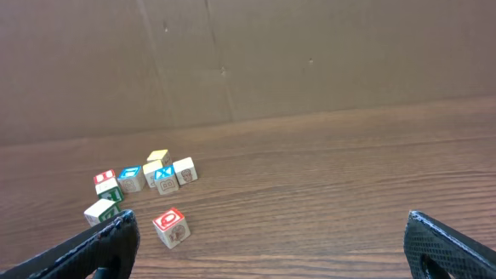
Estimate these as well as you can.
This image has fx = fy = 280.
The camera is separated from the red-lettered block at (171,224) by 33.2 centimeters.
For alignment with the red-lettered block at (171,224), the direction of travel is left.
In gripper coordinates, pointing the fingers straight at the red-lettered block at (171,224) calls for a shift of 12.0 centimeters left and 17.6 centimeters down.
